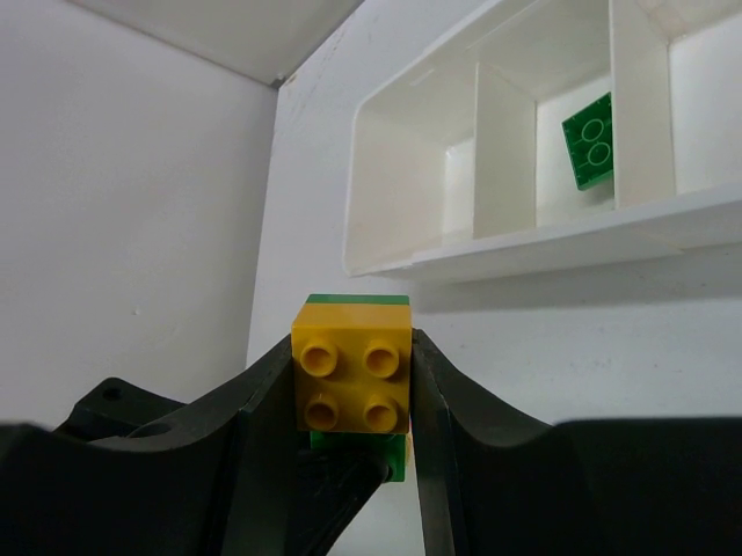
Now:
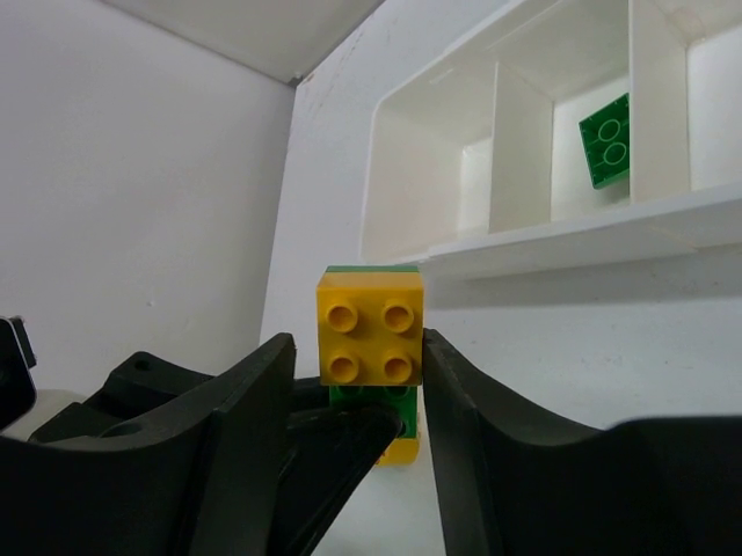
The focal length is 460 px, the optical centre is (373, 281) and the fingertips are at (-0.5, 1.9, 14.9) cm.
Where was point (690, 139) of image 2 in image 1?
[674, 139]
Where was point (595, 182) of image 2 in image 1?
[579, 183]
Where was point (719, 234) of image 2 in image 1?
[705, 237]
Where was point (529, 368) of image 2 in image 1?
[518, 373]
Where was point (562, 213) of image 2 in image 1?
[548, 216]
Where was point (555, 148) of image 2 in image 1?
[539, 149]
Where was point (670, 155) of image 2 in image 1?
[654, 156]
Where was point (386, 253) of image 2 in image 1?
[370, 259]
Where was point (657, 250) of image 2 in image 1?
[644, 253]
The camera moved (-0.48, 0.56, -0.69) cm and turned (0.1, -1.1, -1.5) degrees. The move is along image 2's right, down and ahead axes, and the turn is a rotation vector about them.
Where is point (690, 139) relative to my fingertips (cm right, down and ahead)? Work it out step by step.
Same point in image 1: (674, 139)
Lens distortion: small
Without the rotation = (674, 139) rotated by (-0.1, 1.1, 1.5) degrees = (690, 146)
Shift in y = 146 - 139 = 7 px, too small to triangulate
Depth ≈ 24.8 cm
Right of the camera ≈ 17.4 cm
Down from the camera ≈ -7.8 cm
Offset = (right, down, depth) - fingertips = (17.4, -7.8, 24.8) - (-0.5, 1.9, 14.9) = (17.9, -9.7, 9.9) cm
If I closed now, would that point be between the fingertips? no
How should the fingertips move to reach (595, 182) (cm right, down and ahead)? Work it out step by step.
Same point in image 1: (579, 183)
Lens distortion: small
Without the rotation = (579, 183) rotated by (-0.1, 1.1, 1.5) degrees = (592, 189)
Shift in y = 189 - 182 = 7 px, too small to triangulate
Depth ≈ 26.5 cm
Right of the camera = (x - centre x) * depth / focal length = (595 - 373) * 26.5 / 460 = 12.8 cm
Down from the camera = (y - centre y) * depth / focal length = (182 - 281) * 26.5 / 460 = -5.7 cm
Offset = (right, down, depth) - fingertips = (12.8, -5.7, 26.5) - (-0.5, 1.9, 14.9) = (13.3, -7.6, 11.6) cm
If I closed now, would that point be between the fingertips? no
